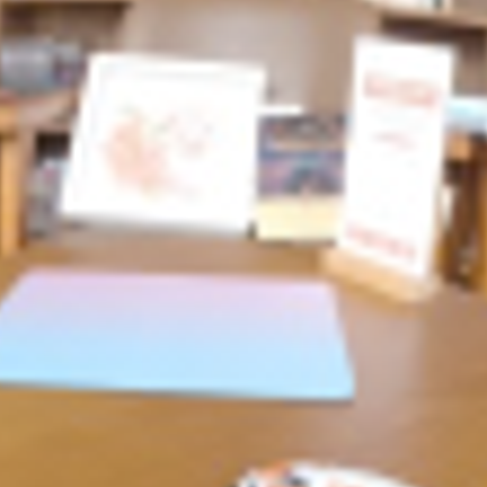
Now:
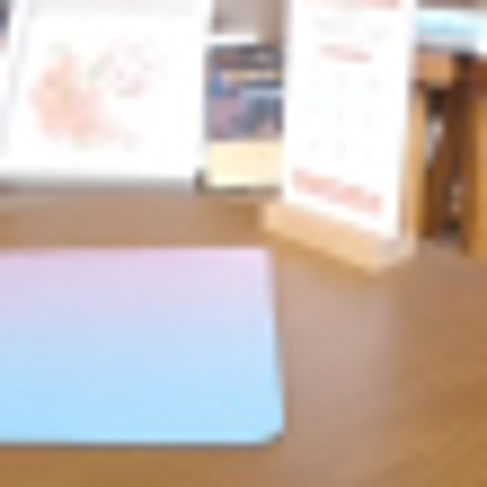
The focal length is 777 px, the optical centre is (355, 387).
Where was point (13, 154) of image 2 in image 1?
[88, 198]
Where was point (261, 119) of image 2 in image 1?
[303, 182]
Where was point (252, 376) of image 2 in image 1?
[329, 363]
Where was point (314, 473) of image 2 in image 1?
[376, 420]
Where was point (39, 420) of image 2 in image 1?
[185, 381]
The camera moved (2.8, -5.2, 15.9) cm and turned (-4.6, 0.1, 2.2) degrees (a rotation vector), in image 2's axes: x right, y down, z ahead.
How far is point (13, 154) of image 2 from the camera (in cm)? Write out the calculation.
Same point in image 1: (88, 198)
Lens distortion: too large to triangulate
Depth by eye ~ 90.5 cm
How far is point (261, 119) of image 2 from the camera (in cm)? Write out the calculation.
Same point in image 1: (303, 182)
Lens distortion: too large to triangulate
Depth by eye ~ 94.3 cm
